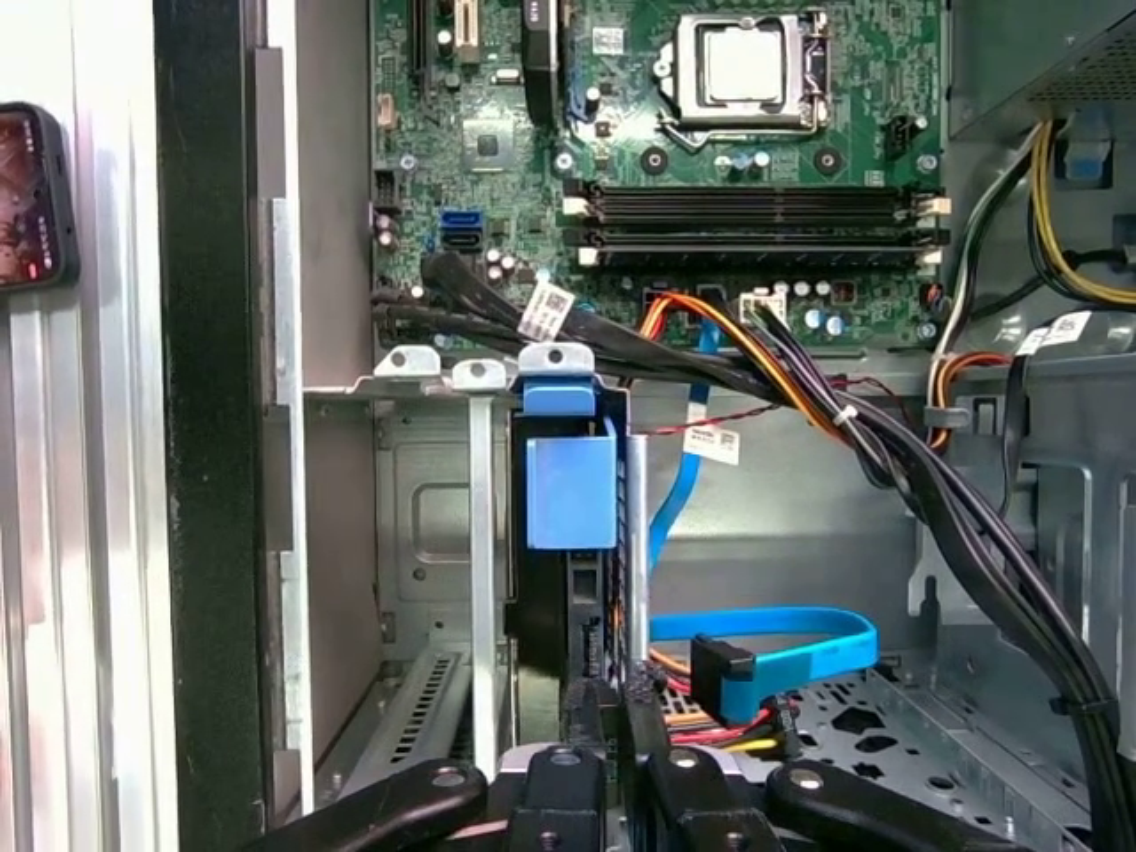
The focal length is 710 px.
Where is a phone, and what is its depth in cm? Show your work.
Pixel: (38, 217)
Edge pixels: (39, 109), (39, 286)
Size in the image = 286 - 109 = 177 px
True size: about 7.5 cm
Distance from the camera = focal length * true size / size in the image = 710 * 7.5 / 177 = 30.1 cm
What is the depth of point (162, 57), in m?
0.141
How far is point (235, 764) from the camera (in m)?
0.148
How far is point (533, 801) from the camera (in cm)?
9.6
